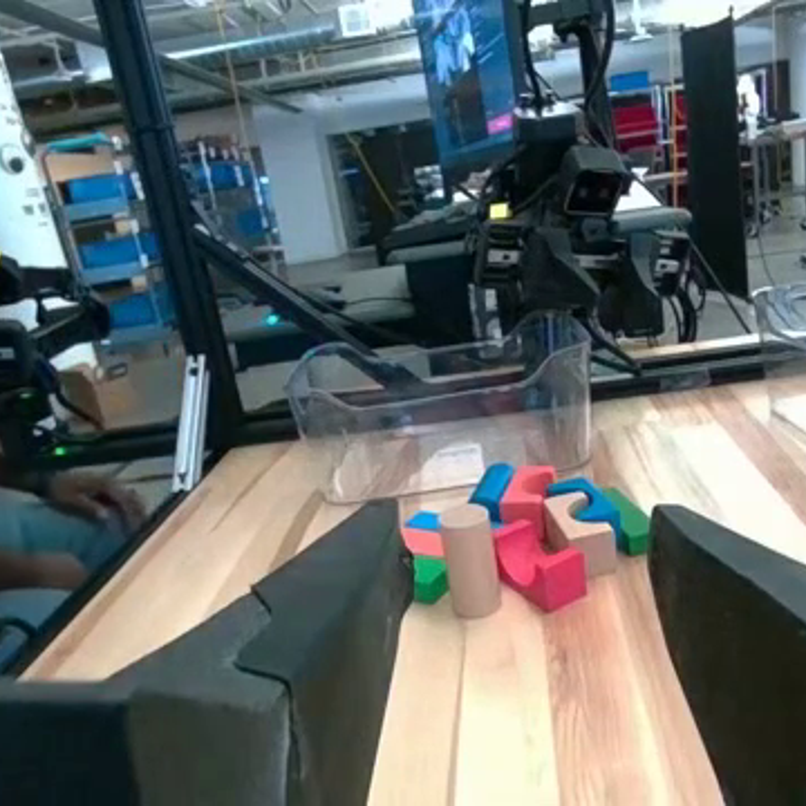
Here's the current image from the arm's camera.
> Looking from the camera, on which side of the wooden cylinder located at [466, 536] would you find the green block located at [632, 536], left or right?
right
> If the wooden cylinder located at [466, 536] drifted to the left in the image and the green block located at [632, 536] didn't move, would the two get closer horizontally?
no
